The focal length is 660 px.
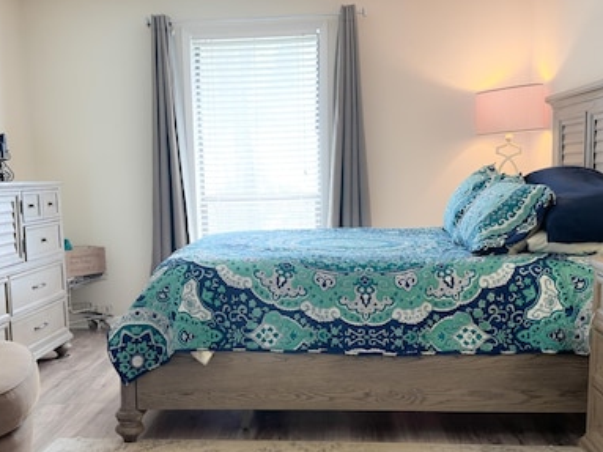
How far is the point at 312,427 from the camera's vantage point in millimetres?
2892

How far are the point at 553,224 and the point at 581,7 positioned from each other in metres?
1.87

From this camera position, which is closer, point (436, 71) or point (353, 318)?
point (353, 318)

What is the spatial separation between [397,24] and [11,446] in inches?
155

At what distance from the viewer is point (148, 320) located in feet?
8.80

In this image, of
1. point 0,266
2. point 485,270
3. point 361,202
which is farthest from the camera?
point 361,202

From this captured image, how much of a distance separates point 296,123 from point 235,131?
18.6 inches

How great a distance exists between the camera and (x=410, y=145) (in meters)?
4.95

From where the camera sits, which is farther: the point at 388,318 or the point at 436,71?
the point at 436,71

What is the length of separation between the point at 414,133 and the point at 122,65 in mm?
2262

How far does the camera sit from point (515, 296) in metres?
2.64

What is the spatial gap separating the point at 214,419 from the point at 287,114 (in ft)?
8.68

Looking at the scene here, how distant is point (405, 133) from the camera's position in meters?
4.94

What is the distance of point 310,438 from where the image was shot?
9.07 feet

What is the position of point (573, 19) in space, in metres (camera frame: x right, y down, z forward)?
(1.64, -1.24, 4.11)

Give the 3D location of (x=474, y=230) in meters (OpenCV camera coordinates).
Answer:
(0.77, 0.02, 2.95)

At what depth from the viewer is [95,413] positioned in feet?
10.2

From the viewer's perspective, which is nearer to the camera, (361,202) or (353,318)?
(353,318)

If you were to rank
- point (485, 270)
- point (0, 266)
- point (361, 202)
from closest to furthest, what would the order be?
point (485, 270) < point (0, 266) < point (361, 202)

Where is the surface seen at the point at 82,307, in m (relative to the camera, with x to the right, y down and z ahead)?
(-1.72, 0.64, 5.06)

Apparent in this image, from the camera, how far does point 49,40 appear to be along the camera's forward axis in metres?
5.01

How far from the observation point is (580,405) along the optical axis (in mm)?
2682

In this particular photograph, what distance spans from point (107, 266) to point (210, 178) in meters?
1.07
